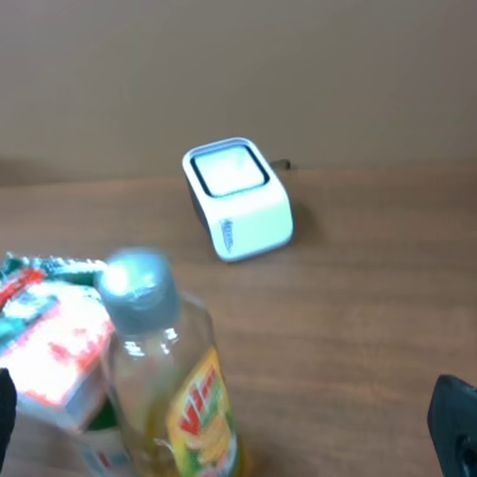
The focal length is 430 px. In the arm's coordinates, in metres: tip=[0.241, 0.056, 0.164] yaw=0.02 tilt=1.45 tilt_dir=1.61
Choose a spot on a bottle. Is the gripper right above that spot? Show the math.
Bottle: pixel (168, 398)
Spot straight below the gripper: below the image
Error right in the image ≈ -0.035 m
Error up in the image ≈ 0.061 m
Image right, in the arm's axes = (cos(yaw), sin(yaw)) = (cos(0.02), sin(0.02)) = (1.000, 0.020)
Image up, in the arm's axes = (-sin(yaw), cos(yaw)) = (-0.020, 1.000)
Move = error right * image right + error up * image up = -0.035 * (1.000, 0.020) + 0.061 * (-0.020, 1.000) = (-0.036, 0.060) m
New position = tip + move = (0.241, 0.056) + (-0.036, 0.060) = (0.205, 0.116) m
Length of the move = sqrt((-0.036)^2 + 0.060^2) = 0.070 m
Lined up (within 0.02 m)? 0.070 >= 0.02, so no
